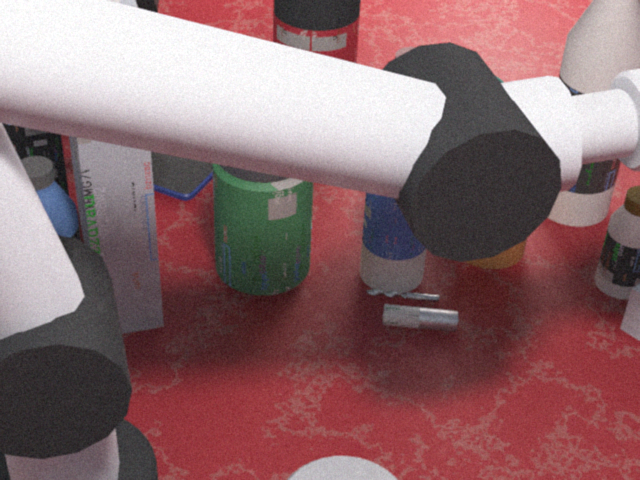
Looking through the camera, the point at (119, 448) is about 795 mm away.
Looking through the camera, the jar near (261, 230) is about 929 mm away.
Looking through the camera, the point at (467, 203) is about 655 mm away.
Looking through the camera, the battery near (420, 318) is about 946 mm away.
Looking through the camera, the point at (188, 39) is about 579 mm away.
